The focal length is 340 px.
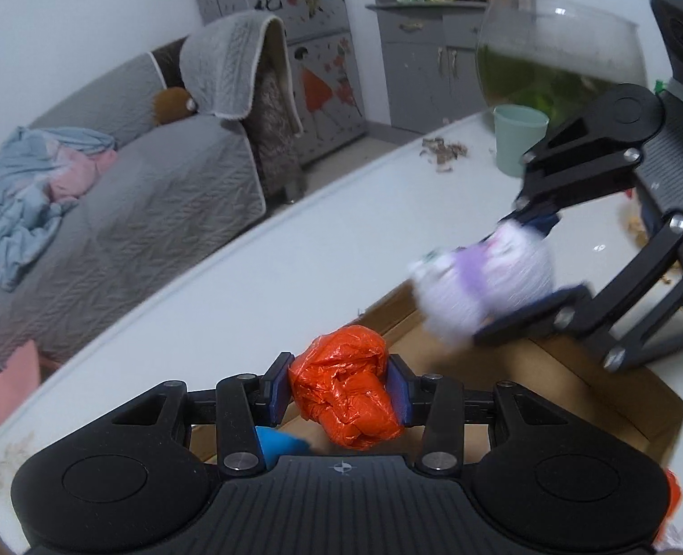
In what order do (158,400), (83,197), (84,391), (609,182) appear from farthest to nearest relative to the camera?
(83,197)
(84,391)
(609,182)
(158,400)

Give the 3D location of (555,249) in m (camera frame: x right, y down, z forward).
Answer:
(0.218, -0.029, 0.294)

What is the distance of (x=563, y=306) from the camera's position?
4.35 inches

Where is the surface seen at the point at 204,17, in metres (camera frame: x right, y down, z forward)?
(-0.631, -1.202, 1.118)

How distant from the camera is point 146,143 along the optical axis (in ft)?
3.37

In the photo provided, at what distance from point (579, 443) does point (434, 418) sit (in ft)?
0.13

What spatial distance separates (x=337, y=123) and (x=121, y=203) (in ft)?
3.31

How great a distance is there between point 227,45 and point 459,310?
1.02 m

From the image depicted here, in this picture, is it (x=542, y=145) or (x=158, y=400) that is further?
(x=542, y=145)

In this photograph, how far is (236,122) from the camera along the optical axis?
0.94 meters

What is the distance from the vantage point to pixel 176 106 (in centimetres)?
108.7

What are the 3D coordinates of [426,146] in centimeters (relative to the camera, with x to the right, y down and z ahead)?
(12.9, -20.0, 47.6)

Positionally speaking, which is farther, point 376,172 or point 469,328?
point 376,172

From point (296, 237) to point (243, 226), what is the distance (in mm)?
802

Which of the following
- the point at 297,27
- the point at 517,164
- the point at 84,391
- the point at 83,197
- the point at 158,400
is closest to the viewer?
the point at 158,400

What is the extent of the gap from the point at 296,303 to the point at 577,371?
24.3cm

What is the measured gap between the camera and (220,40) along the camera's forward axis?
788mm

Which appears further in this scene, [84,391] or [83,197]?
[83,197]

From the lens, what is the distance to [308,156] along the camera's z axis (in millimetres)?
1424

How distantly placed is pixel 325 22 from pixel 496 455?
5.065ft

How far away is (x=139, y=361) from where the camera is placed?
28.1 centimetres

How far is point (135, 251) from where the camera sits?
0.86 m

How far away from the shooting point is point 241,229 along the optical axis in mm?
1123
